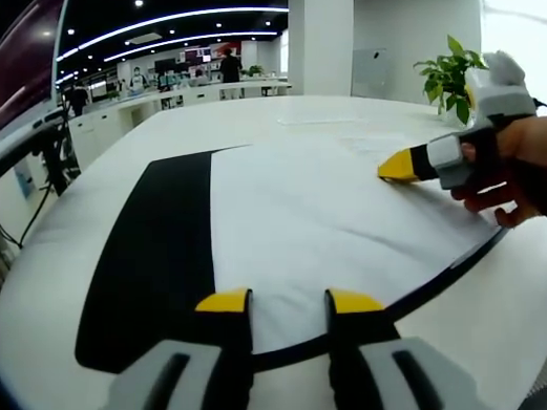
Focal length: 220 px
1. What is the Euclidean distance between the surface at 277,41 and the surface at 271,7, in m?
Roughly 2.226 meters.
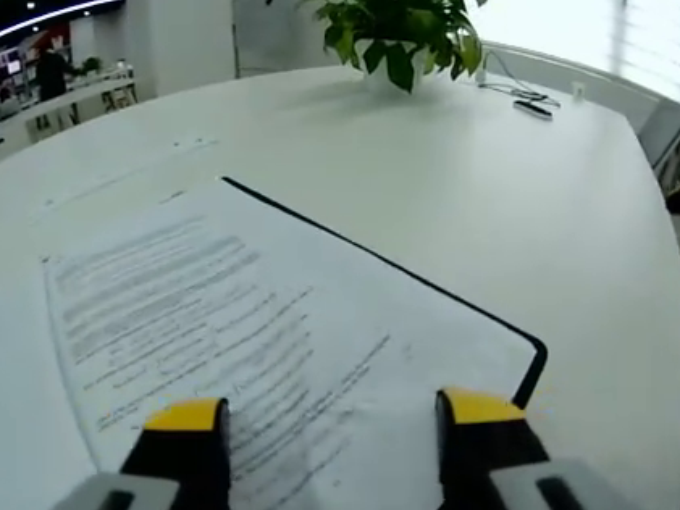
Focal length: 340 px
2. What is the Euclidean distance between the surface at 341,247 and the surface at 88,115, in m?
Roughly 4.955 meters.
